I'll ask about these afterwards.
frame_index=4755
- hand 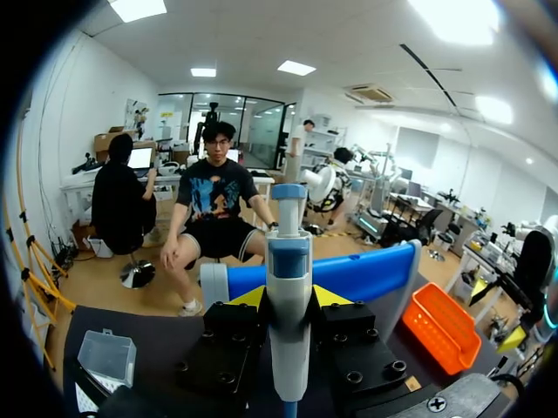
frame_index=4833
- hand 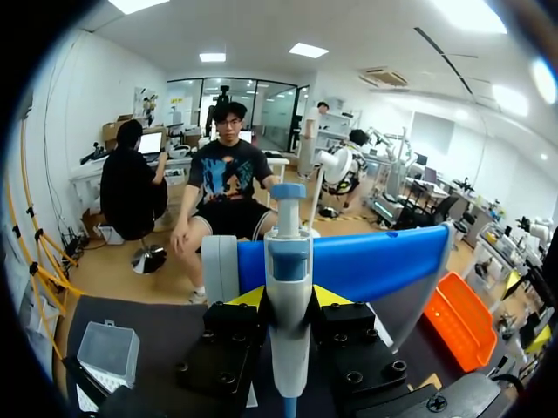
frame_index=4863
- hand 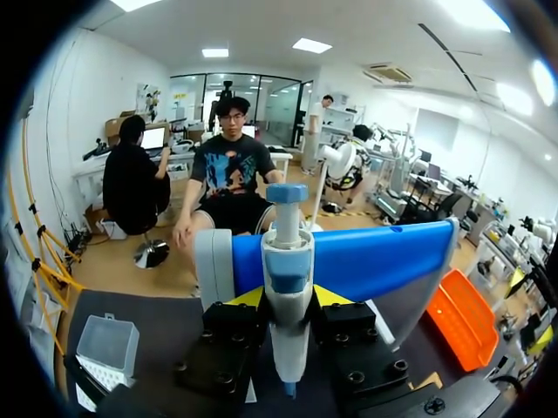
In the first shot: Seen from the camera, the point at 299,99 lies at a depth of 4.1 meters.
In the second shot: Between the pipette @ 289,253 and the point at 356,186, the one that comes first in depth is the pipette @ 289,253.
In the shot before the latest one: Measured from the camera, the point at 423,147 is 4.3 meters away.
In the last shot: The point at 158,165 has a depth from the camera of 1.2 meters.
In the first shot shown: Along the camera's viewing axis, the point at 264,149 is 5.5 meters out.
